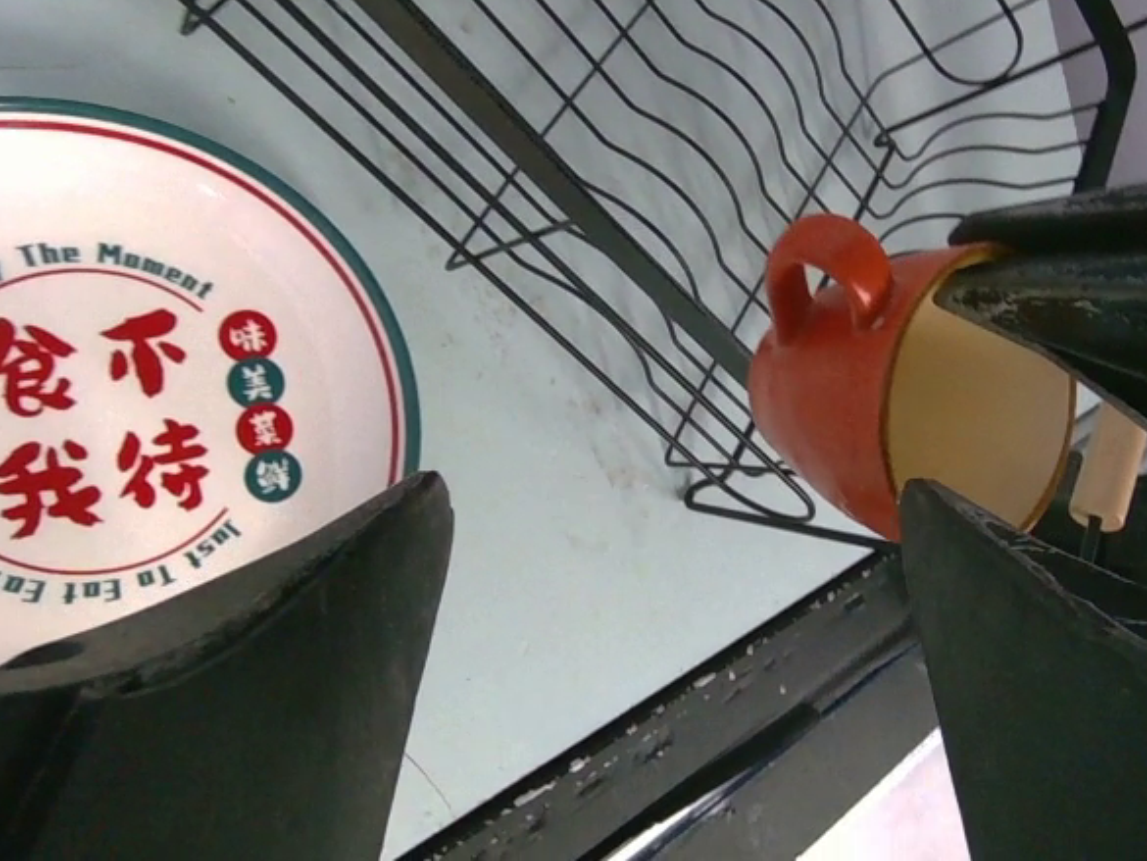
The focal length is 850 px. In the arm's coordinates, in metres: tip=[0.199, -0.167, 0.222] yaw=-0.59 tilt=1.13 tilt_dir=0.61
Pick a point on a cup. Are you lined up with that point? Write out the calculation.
Cup: at (863, 391)
Spot straight below the gripper: (323, 492)
Error right in the image ≈ 0.034 m
Error up in the image ≈ 0.019 m
Image right, in the arm's axes = (cos(yaw), sin(yaw)) = (cos(-0.59), sin(-0.59)) = (0.831, -0.556)
Image up, in the arm's axes = (-sin(yaw), cos(yaw)) = (0.556, 0.831)
Move = error right * image right + error up * image up = 0.034 * (0.831, -0.556) + 0.019 * (0.556, 0.831) = (0.039, -0.003) m
Target = tip + move = (0.199, -0.167) + (0.039, -0.003) = (0.238, -0.170) m
Distance to move = sqrt(0.039^2 + (-0.003)^2) = 0.039 m
Lined up (within 0.02 m)? 0.039 >= 0.02, so no
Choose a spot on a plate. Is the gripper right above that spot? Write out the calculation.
Plate: at (59, 371)
Spot straight below the gripper: (323, 492)
Error right in the image ≈ -0.085 m
Error up in the image ≈ 0.037 m
Image right, in the arm's axes = (cos(yaw), sin(yaw)) = (cos(-0.59), sin(-0.59)) = (0.831, -0.556)
Image up, in the arm's axes = (-sin(yaw), cos(yaw)) = (0.556, 0.831)
Move = error right * image right + error up * image up = -0.085 * (0.831, -0.556) + 0.037 * (0.556, 0.831) = (-0.050, 0.078) m
Target = tip + move = (0.199, -0.167) + (-0.050, 0.078) = (0.149, -0.089) m
Distance to move = sqrt((-0.050)^2 + 0.078^2) = 0.093 m
Lined up (within 0.02 m)? 0.093 >= 0.02, so no
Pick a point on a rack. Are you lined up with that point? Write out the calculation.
Rack: at (628, 136)
Spot straight below the gripper: (323, 492)
Error right in the image ≈ 0.133 m
Error up in the image ≈ 0.173 m
Image right, in the arm's axes = (cos(yaw), sin(yaw)) = (cos(-0.59), sin(-0.59)) = (0.831, -0.556)
Image up, in the arm's axes = (-sin(yaw), cos(yaw)) = (0.556, 0.831)
Move = error right * image right + error up * image up = 0.133 * (0.831, -0.556) + 0.173 * (0.556, 0.831) = (0.207, 0.070) m
Target = tip + move = (0.199, -0.167) + (0.207, 0.070) = (0.406, -0.097) m
Distance to move = sqrt(0.207^2 + 0.070^2) = 0.219 m
Lined up (within 0.02 m)? 0.219 >= 0.02, so no
